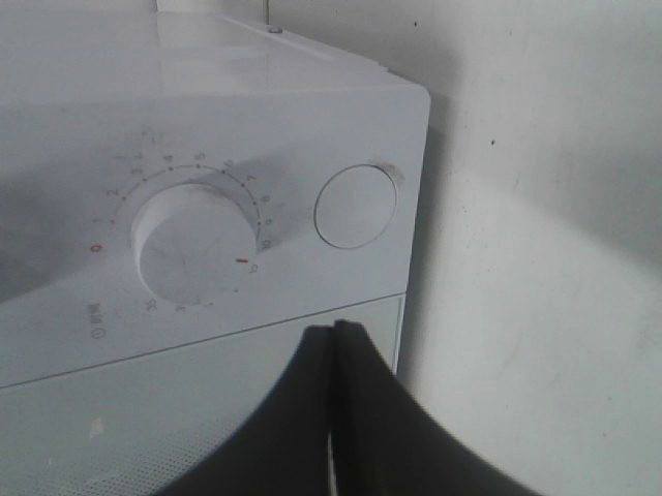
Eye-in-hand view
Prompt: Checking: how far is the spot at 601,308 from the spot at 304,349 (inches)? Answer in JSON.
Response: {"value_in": 4}

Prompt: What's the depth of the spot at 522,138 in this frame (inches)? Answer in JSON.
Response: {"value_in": 7}

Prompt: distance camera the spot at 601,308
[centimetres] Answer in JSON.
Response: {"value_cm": 16}

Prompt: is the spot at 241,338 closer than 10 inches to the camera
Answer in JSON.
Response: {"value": true}

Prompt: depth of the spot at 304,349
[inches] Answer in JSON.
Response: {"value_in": 4}

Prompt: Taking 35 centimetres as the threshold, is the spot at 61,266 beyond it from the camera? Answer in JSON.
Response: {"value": false}

